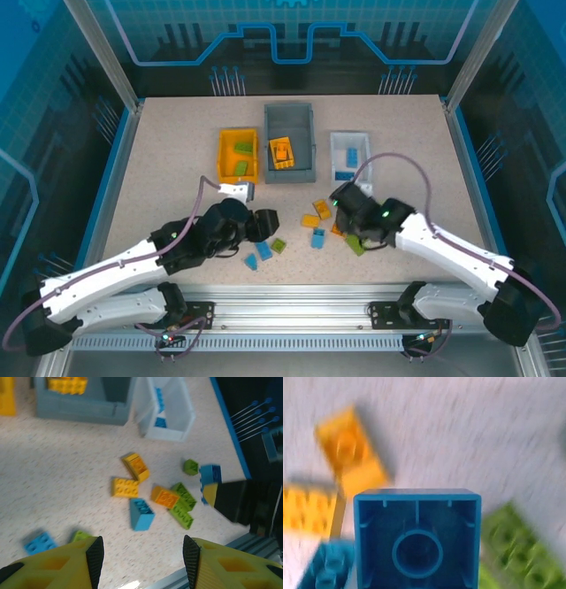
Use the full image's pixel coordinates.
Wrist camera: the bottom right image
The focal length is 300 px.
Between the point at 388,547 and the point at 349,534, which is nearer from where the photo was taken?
the point at 388,547

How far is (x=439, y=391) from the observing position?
0.224 meters

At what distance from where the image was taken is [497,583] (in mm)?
191

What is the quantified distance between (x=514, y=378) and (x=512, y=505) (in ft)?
0.308

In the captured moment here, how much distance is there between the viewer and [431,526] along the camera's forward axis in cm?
7.7

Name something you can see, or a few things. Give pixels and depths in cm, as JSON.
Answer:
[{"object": "blue brick", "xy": [417, 581], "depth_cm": 7.7}]

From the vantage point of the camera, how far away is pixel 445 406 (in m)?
0.222

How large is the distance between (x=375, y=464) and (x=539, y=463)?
0.112 m

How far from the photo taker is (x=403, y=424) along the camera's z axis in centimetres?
22.3

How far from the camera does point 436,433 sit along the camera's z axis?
0.220 meters

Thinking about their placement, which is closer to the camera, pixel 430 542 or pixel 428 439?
pixel 430 542

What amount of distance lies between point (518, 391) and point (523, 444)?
38 mm

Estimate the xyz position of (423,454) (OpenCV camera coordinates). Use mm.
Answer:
(-1, -21, 219)

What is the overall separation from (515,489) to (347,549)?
0.405 feet

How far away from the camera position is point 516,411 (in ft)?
0.709

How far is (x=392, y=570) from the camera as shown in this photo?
0.077 metres

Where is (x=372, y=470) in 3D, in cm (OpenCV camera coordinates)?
(-3.5, -0.8, 20.0)

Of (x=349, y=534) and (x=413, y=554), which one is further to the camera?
(x=349, y=534)
